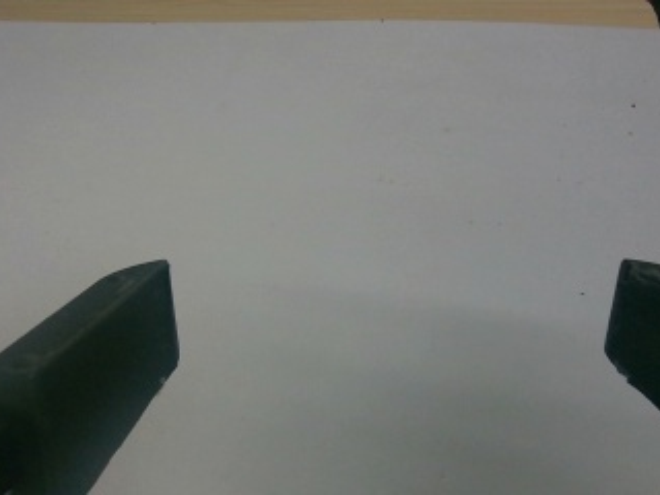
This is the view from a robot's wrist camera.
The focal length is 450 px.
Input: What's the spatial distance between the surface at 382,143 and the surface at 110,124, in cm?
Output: ~18.3 cm
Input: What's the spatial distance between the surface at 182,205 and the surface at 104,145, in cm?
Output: ~8.8 cm
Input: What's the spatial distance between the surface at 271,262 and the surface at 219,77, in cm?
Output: ~17.5 cm
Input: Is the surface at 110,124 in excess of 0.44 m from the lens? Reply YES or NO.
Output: NO
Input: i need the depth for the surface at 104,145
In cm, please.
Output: I'd estimate 28.5 cm.
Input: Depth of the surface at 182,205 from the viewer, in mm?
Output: Its depth is about 241 mm.
